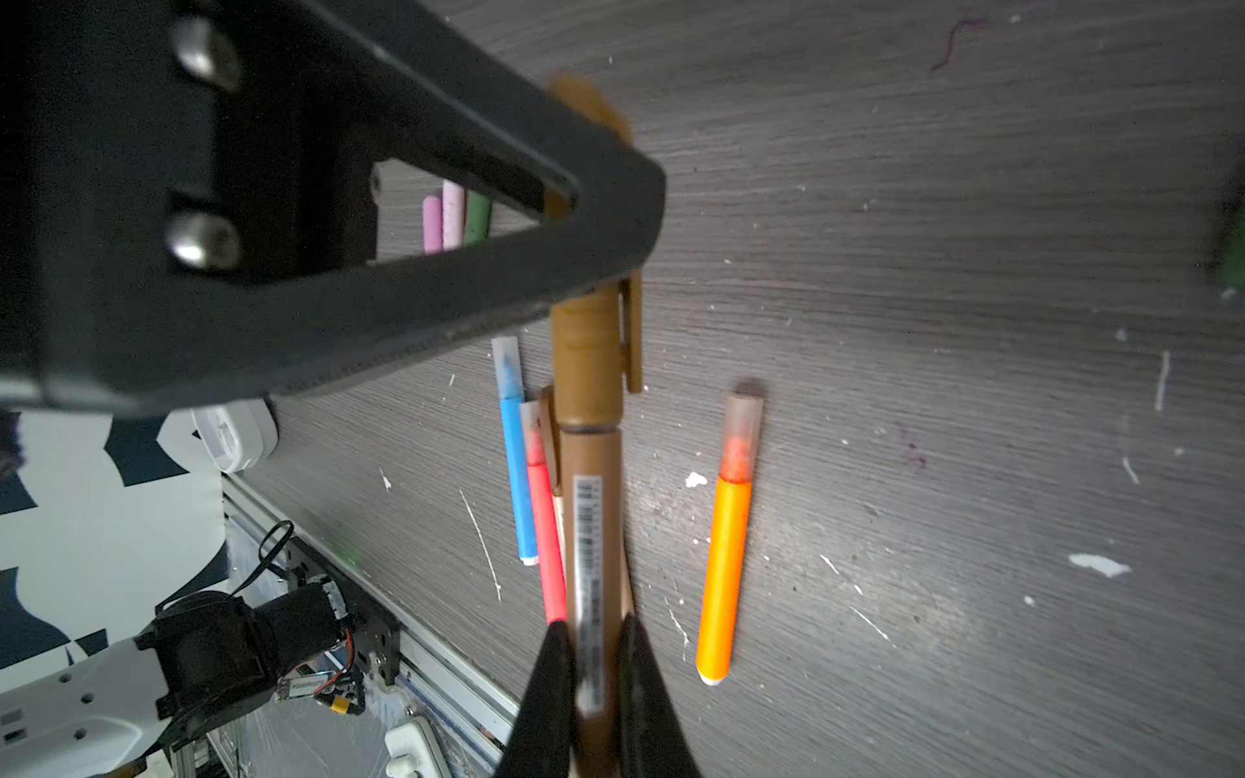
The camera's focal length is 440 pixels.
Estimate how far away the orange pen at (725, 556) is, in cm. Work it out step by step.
Actual size: about 13.1 cm
Edges: (710, 685), (745, 396)
Size in pixels = sqrt((745 - 710)^2 + (685 - 396)^2) = 291 px
Distance from the camera = focal length * actual size / size in pixels = 440 * 13.1 / 291 = 19.8 cm
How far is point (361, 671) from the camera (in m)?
0.419
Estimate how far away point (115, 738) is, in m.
0.282
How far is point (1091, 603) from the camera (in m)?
0.143
